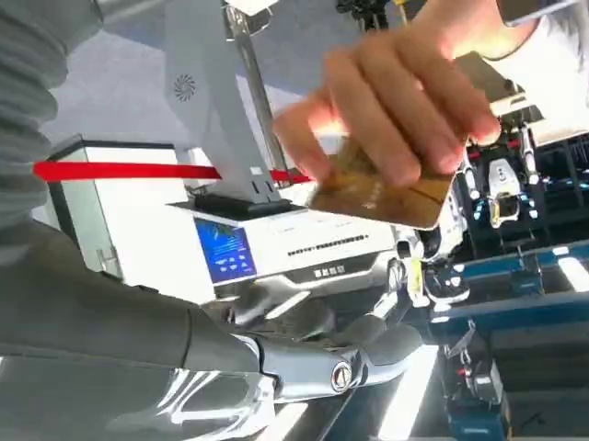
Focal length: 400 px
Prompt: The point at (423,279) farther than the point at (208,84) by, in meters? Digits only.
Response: 0.70

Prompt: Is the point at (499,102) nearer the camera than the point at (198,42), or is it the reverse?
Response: point at (198,42)

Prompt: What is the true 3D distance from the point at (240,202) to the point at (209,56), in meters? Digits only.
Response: 0.52

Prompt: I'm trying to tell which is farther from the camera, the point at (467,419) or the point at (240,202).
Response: point at (467,419)

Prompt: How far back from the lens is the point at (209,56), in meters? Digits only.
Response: 1.39

